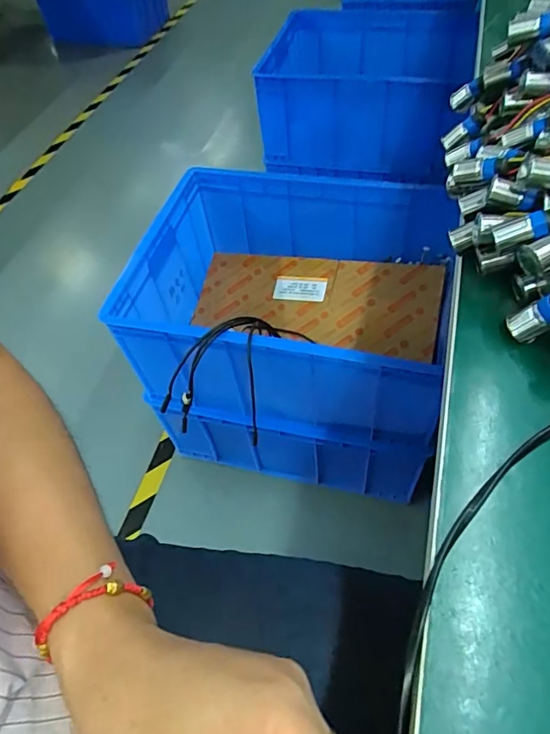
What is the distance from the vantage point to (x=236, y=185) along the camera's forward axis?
3.215 feet

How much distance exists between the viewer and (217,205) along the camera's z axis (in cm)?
102.7

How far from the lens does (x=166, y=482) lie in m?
1.081

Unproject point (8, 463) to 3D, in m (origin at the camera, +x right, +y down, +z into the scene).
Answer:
(-0.152, 0.055, 0.287)

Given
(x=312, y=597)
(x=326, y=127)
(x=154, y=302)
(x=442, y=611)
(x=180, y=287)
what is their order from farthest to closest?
1. (x=326, y=127)
2. (x=180, y=287)
3. (x=154, y=302)
4. (x=312, y=597)
5. (x=442, y=611)

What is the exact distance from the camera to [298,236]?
104.3 cm

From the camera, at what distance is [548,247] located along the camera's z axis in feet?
0.967

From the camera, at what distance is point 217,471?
1.086 meters

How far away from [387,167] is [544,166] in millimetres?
1160

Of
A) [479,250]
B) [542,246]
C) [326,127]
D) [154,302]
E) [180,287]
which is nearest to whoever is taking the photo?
[542,246]

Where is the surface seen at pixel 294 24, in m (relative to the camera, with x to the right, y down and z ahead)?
(0.054, -0.972, 1.425)

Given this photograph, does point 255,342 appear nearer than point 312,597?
No

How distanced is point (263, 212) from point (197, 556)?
0.753 m

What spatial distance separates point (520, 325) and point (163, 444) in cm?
90.9

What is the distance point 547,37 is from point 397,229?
577 mm

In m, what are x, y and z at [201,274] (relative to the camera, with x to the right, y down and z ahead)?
(-0.151, -0.189, 1.030)

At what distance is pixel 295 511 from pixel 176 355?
0.470 metres

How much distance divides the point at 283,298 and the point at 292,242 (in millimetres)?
163

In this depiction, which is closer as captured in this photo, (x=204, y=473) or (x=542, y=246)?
(x=542, y=246)

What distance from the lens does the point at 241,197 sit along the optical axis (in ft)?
3.277

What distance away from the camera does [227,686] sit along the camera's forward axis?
193 millimetres

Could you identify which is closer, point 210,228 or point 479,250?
point 479,250

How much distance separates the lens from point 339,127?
4.295ft
